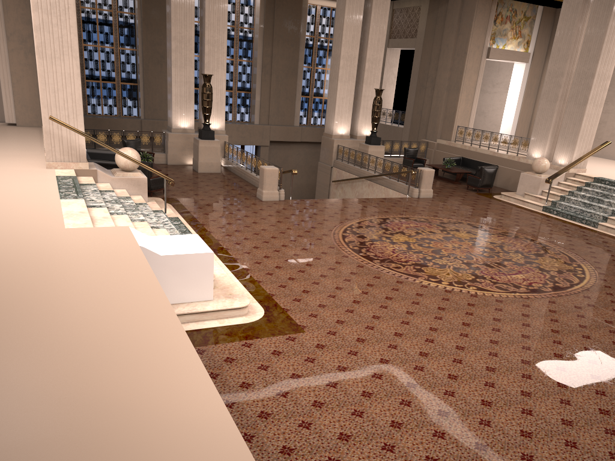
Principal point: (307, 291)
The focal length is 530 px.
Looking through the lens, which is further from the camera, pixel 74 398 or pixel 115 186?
pixel 115 186

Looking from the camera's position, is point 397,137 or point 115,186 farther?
point 397,137

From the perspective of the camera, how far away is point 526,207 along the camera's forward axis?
1537cm

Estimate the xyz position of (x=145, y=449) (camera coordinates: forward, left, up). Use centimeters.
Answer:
(299, 92, -90)

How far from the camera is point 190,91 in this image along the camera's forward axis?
16.6 m

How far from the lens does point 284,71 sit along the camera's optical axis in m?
24.3

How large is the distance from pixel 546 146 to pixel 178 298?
14188 millimetres

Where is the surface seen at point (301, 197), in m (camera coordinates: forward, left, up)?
(27.46, 0.33, 4.88)

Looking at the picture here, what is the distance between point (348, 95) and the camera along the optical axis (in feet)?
62.0

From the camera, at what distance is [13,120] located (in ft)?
48.9

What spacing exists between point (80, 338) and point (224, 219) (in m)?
7.44

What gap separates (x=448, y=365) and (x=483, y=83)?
2402 cm

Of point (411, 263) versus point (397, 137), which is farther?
point (397, 137)

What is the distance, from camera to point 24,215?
7.00m

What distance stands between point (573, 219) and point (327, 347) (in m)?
10.8

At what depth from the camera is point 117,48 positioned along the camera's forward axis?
21.7 meters

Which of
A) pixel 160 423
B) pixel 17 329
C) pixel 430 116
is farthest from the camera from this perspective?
pixel 430 116

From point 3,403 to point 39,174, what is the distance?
7284mm

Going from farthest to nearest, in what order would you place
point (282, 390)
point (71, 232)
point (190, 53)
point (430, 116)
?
point (430, 116)
point (190, 53)
point (71, 232)
point (282, 390)

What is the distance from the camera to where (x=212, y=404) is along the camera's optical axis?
3441mm

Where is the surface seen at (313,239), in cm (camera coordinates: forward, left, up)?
(1050, -11, 102)

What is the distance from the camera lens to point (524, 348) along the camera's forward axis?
6795 millimetres

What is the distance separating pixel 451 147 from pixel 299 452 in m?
18.2
